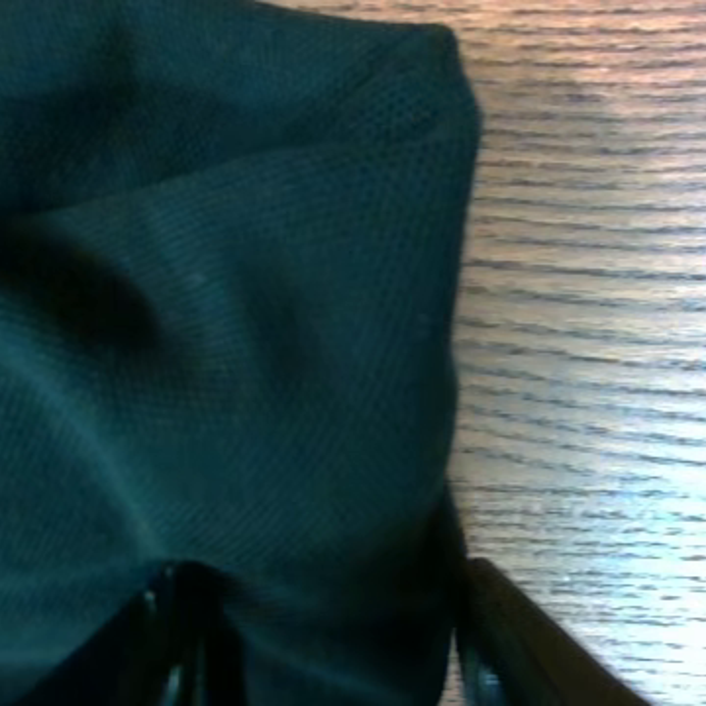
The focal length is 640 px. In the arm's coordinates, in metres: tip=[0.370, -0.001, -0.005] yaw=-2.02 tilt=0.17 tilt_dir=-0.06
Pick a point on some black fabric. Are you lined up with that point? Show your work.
Black fabric: at (95, 208)
Spot straight below the gripper: (341, 585)
Gap right in the picture ≈ -0.034 m
Gap up in the picture ≈ 0.054 m
Picture right, in the arm's axes = (cos(yaw), sin(yaw)) = (cos(-2.02), sin(-2.02)) = (-0.434, -0.901)
Picture up, in the arm's axes = (-sin(yaw), cos(yaw)) = (0.901, -0.434)
Move = gap right × picture right + gap up × picture up = -0.034 × (-0.434, -0.901) + 0.054 × (0.901, -0.434) = (0.063, 0.007) m
New position = tip + move = (0.370, -0.001) + (0.063, 0.007) = (0.433, 0.006) m
Length of the move = √(0.063² + 0.007²) = 0.063 m
Lined up (within 0.02 m)? 0.063 ≥ 0.02, so no
